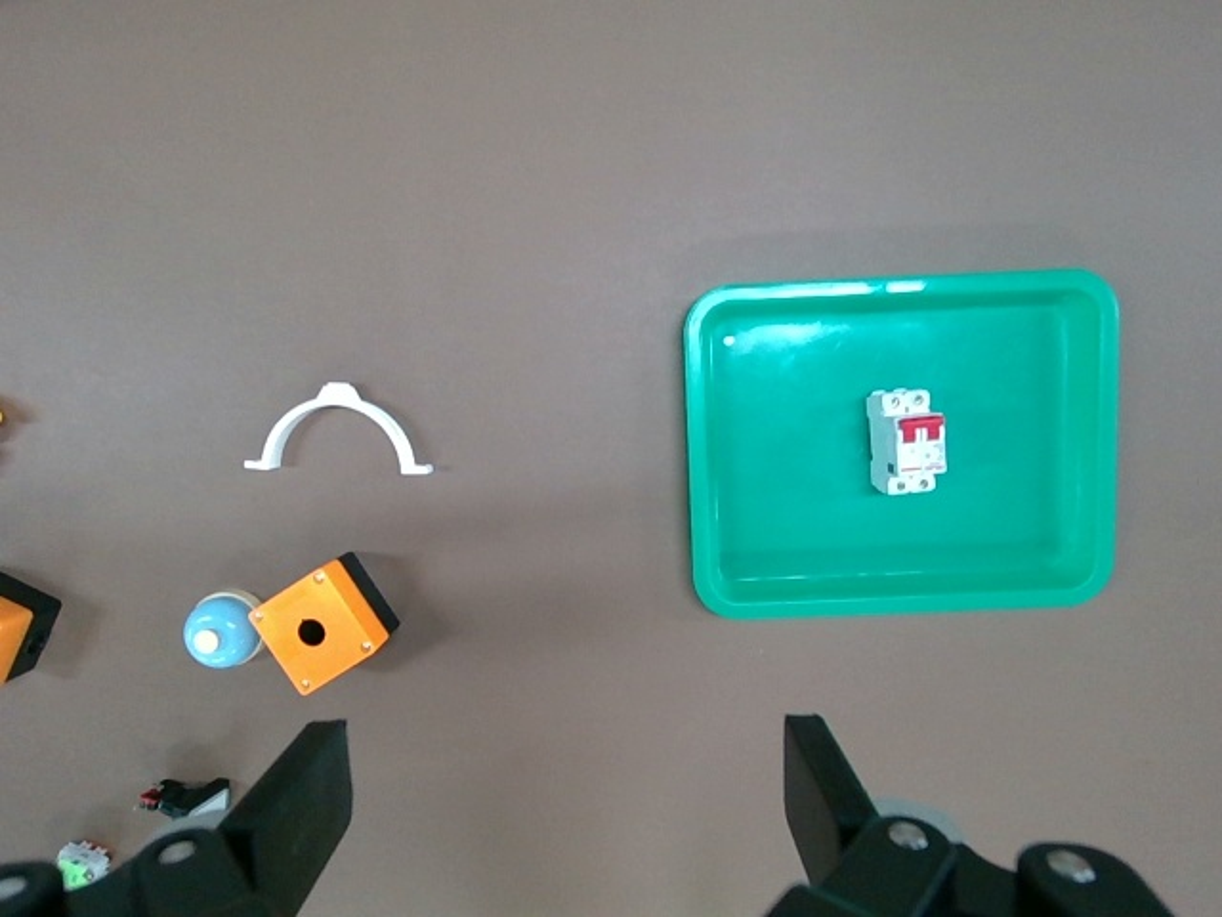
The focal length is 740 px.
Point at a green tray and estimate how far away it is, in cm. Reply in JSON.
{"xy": [1012, 352], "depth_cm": 58.8}
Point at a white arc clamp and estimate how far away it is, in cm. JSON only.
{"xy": [337, 392], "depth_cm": 59.5}
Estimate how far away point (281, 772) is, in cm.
12.6
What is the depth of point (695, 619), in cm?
62.1
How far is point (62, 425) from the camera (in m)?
0.619
